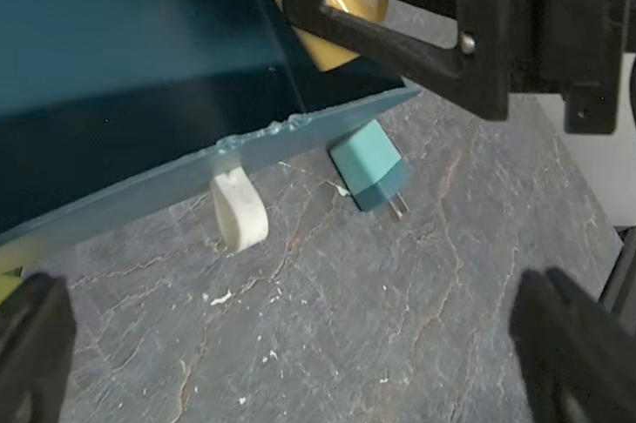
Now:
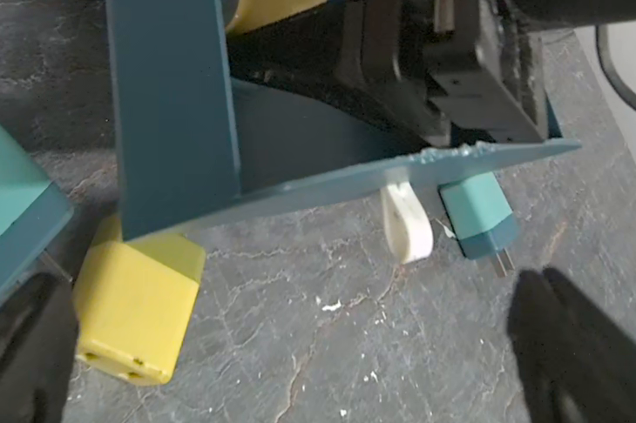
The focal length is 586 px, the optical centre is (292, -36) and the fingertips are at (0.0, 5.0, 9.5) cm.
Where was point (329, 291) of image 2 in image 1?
[217, 283]
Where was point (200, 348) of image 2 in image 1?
[73, 384]
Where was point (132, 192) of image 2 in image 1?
out of view
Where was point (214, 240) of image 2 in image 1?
[79, 268]
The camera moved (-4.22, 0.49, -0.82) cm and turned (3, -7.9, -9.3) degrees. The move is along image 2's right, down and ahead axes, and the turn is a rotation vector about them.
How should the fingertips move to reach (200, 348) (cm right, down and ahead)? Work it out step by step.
In image 1: (73, 384)
Lens distortion: small
Without the rotation = (73, 384) rotated by (-3, 7.9, 9.3) degrees = (89, 375)
Disparity in x = 89 - 200 = -111 px
Pixels from centre = 89 - 292 = -203 px
Depth = (focal length * move right - pixels from centre * move ahead) / disparity = (586 * (-4.22) - (-203) * (-0.82)) / (-111) = (-2472.92 - 166.46) / (-111) = -2639.38 / (-111) = 23.8 cm
Right of the camera ≈ -3.7 cm
Down from the camera ≈ 14.6 cm
Offset = (right, down, depth) - fingertips = (-3.7, 14.6, 23.8) - (0.0, 5.0, 9.5) = (-3.7, 9.6, 14.3) cm
Would the fingertips close on that exact spot? no
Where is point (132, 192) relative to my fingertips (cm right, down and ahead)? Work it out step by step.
In image 1: out of view, so can't triangulate
Depth by eye ≈ 16.3 cm
Right of the camera ≈ -4.4 cm
Down from the camera ≈ 5.9 cm
Offset = (right, down, depth) - fingertips = (-4.4, 5.9, 16.3) - (0.0, 5.0, 9.5) = (-4.4, 0.9, 6.8) cm
Would the fingertips close on that exact spot? no
